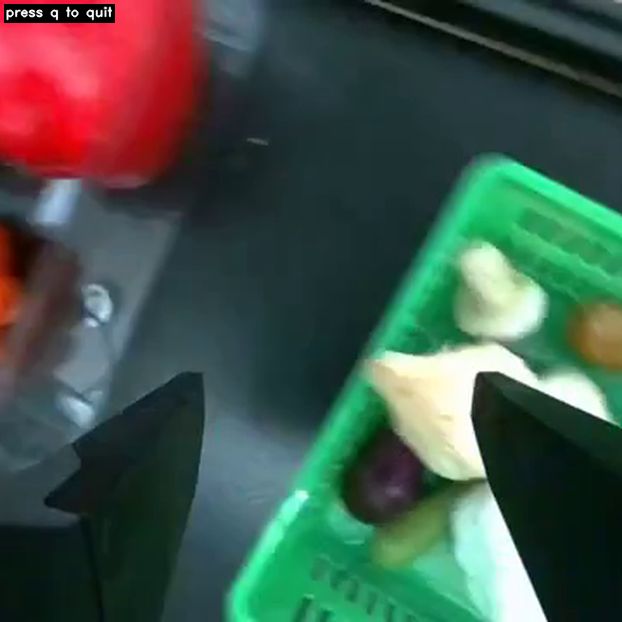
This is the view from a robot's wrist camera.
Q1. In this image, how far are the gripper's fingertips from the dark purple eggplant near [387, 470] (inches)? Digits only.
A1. 3.5

